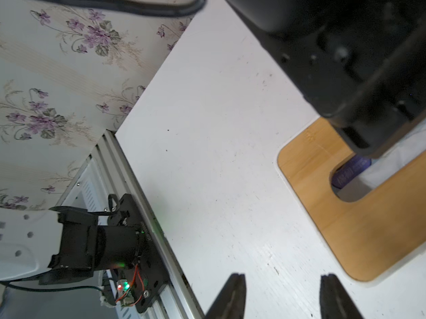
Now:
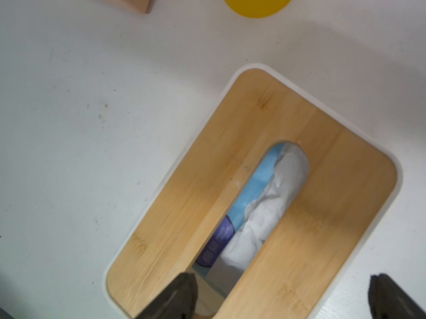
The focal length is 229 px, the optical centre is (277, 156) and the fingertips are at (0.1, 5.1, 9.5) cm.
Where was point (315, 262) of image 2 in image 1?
out of view
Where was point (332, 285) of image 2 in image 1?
out of view
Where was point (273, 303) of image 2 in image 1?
[421, 201]
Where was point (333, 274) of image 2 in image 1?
out of view
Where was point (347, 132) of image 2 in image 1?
out of view
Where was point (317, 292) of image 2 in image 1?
out of view
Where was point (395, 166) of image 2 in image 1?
out of view
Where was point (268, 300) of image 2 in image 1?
[416, 198]
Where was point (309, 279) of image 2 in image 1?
out of view
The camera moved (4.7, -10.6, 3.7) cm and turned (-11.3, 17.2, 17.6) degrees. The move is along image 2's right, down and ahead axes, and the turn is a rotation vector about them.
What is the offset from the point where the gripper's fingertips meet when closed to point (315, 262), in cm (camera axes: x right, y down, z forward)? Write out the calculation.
In image 1: out of view, so can't triangulate
Depth by eye ≈ 13.1 cm
Right of the camera ≈ 2.1 cm
Down from the camera ≈ 5.7 cm
From the fingertips = (right, down, depth) - fingertips = (2.1, 5.7, 13.1) - (0.1, 5.1, 9.5) = (2.0, 0.6, 3.6) cm
Would closing now pinch that exact spot? no
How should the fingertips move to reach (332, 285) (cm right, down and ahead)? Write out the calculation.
In image 1: out of view, so can't triangulate
Depth by eye ≈ 12.8 cm
Right of the camera ≈ 3.0 cm
Down from the camera ≈ 6.8 cm
From the fingertips = (right, down, depth) - fingertips = (3.0, 6.8, 12.8) - (0.1, 5.1, 9.5) = (2.9, 1.7, 3.3) cm
Would closing now pinch that exact spot? no
